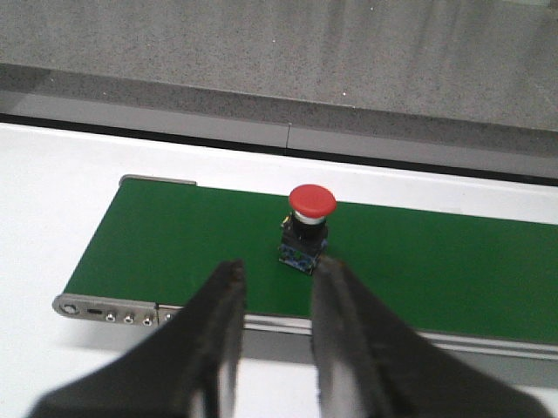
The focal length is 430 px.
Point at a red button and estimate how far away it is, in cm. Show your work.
Position in the image: (312, 200)
Edge pixels: (289, 201), (336, 201)
Apparent size = 336 - 289 = 47 px
Physical size ≈ 3.7 cm
Distance from the camera = focal length × physical size / apparent size = 430 × 3.7 / 47 = 33.9 cm
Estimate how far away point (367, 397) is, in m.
0.071
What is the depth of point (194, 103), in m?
0.571
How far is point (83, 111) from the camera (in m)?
0.602
